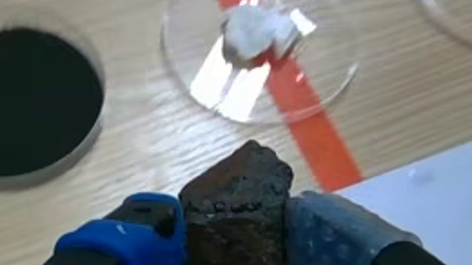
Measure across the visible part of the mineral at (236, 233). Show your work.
True span ≈ 2.0 cm
Opposite edges: (186, 233), (285, 233)
Span in pixels = 285 - 186 = 99 px
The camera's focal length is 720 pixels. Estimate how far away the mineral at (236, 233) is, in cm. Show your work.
Distance = focal length · true span / span in pixels = 720 · 2.0 / 99 = 14.5 cm
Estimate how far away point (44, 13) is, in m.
0.34
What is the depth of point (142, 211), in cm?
13.5
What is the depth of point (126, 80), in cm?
32.4
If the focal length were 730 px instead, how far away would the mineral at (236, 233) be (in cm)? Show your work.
Distance = focal length · true span / span in pixels = 730 · 2.0 / 99 = 14.7 cm
